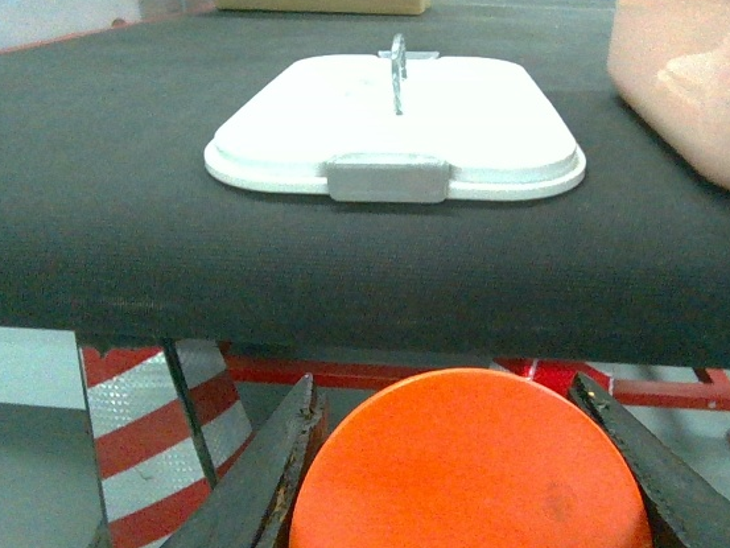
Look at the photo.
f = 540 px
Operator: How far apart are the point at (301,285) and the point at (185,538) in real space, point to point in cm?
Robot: 21.8
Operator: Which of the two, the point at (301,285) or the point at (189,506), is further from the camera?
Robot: point at (189,506)
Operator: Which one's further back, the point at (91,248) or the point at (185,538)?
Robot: point at (91,248)
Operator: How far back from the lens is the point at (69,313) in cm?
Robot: 31.5
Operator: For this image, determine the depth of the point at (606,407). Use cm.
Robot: 7.9
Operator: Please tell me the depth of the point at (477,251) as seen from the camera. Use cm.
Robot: 27.2
